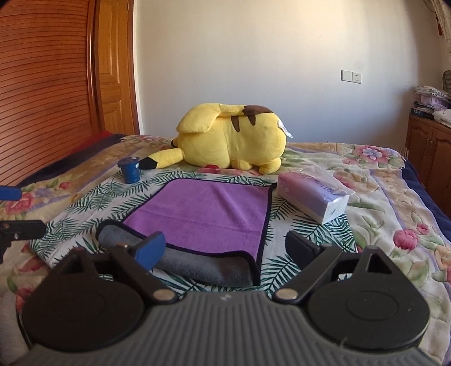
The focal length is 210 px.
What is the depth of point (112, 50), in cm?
135.0
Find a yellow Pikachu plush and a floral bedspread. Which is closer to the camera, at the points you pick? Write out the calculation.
Yellow Pikachu plush: pixel (231, 138), depth: about 68.2 cm
Floral bedspread: pixel (395, 203), depth: about 46.5 cm
Compare the depths: 46.5 < 68.2
Answer: floral bedspread
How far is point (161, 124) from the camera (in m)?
1.904
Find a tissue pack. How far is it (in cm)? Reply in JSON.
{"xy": [313, 197], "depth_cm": 39.7}
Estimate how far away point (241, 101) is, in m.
1.601
